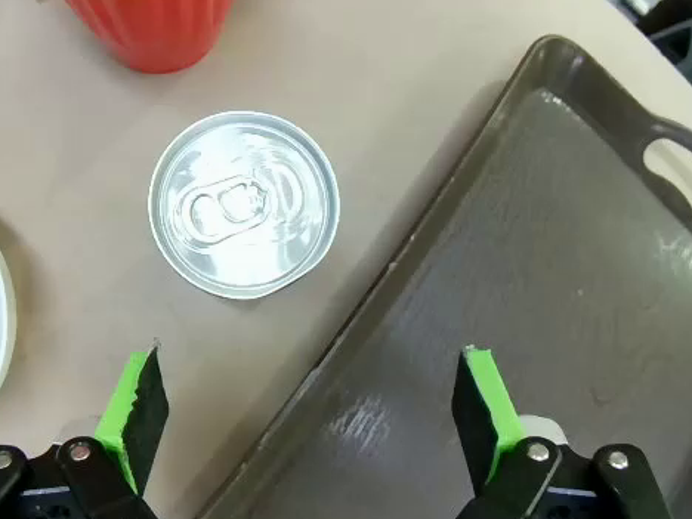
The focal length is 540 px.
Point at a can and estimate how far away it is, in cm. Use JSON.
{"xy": [244, 204], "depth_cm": 13.7}
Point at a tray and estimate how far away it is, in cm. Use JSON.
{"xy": [559, 258], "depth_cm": 26.5}
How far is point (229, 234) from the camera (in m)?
0.14
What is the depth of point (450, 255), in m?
0.26
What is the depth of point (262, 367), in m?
0.24
